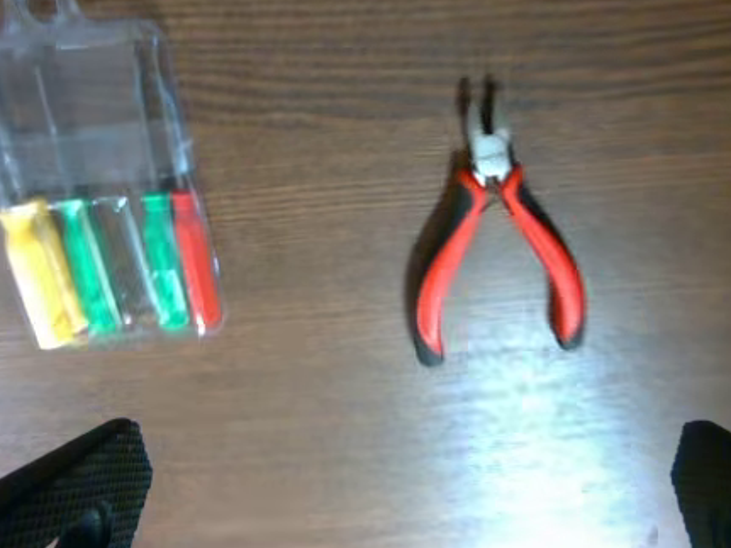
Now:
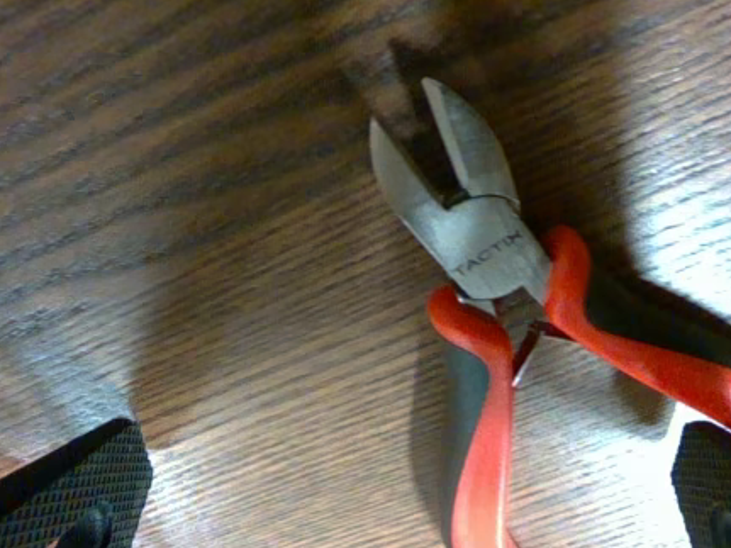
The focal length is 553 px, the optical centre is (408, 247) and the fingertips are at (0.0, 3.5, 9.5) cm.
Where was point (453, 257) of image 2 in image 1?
[478, 153]
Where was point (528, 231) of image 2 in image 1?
[507, 154]
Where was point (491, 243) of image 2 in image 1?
[494, 153]
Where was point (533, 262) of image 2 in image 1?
[506, 166]
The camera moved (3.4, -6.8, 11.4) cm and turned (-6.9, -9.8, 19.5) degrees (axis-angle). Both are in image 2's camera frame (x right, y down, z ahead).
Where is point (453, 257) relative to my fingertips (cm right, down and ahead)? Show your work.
Same point in image 1: (478, 153)
Lens distortion: small
Without the rotation = (478, 153) rotated by (6.9, 9.8, -19.5) degrees = (529, 44)
Parallax in y = 44 - 257 = -213 px
Pixels from centre = 44 - 247 = -203 px
Depth = (focal length · move down - pixels from centre · move ahead) / parallax = (553 · (-6.8) - (-203) · 11.4) / (-213) = (-3760.4 - (-2314.2)) / (-213) = -1446.2 / (-213) = 6.8 cm
Right of the camera = (x - centre x) · depth / focal length = (453 - 408) · 6.8 / 553 = 0.6 cm
Down from the camera = (y - centre y) · depth / focal length = (257 - 247) · 6.8 / 553 = 0.1 cm
Offset = (right, down, depth) - fingertips = (0.6, 0.1, 6.8) - (0.0, 3.5, 9.5) = (0.6, -3.4, -2.7) cm
Between the fingers? no
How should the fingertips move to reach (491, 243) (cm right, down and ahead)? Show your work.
Same point in image 1: (494, 153)
Lens distortion: small
Without the rotation = (494, 153) rotated by (6.9, 9.8, -19.5) degrees = (546, 37)
Parallax in y = 37 - 243 = -206 px
Pixels from centre = 37 - 247 = -210 px
Depth = (focal length · move down - pixels from centre · move ahead) / parallax = (553 · (-6.8) - (-210) · 11.4) / (-206) = (-3760.4 - (-2394)) / (-206) = -1366.4 / (-206) = 6.6 cm
Right of the camera = (x - centre x) · depth / focal length = (491 - 408) · 6.6 / 553 = 1.0 cm
Down from the camera = (y - centre y) · depth / focal length = (243 - 247) · 6.6 / 553 = 0.0 cm
Offset = (right, down, depth) - fingertips = (1.0, 0.0, 6.6) - (0.0, 3.5, 9.5) = (1.0, -3.5, -2.9) cm
Between the fingers? no
